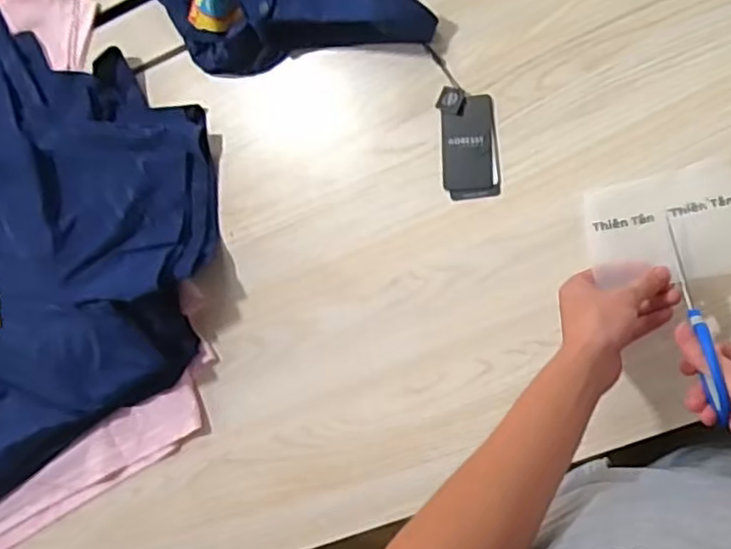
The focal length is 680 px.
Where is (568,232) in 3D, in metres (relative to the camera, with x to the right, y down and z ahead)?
(0.189, -0.038, 0.605)

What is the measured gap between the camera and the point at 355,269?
69.4 cm

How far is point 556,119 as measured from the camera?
2.009 ft

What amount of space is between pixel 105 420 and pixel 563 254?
501mm

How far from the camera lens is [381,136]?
2.229 ft

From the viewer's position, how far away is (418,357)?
2.174 feet

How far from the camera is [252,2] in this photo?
2.193 ft

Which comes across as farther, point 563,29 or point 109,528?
point 109,528

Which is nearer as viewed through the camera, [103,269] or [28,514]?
[103,269]

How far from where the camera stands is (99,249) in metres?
0.726

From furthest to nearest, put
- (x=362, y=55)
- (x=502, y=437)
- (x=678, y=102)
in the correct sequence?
(x=362, y=55) > (x=678, y=102) > (x=502, y=437)

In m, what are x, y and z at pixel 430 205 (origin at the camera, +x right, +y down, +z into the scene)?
(0.067, -0.067, 0.660)

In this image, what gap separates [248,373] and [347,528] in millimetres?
186

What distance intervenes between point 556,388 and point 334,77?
1.302ft

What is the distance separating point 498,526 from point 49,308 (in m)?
0.508

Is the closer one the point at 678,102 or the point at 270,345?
the point at 678,102

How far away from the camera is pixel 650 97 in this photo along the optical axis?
58.2cm

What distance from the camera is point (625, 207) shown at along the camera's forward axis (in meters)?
0.584

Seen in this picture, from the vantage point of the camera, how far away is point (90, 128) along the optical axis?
75.6 centimetres

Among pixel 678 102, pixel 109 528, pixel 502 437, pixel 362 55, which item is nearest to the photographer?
pixel 502 437

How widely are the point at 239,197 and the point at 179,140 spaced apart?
0.267ft

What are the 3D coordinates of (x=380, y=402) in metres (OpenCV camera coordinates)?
(0.020, 0.124, 0.676)

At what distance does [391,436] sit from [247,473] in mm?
156
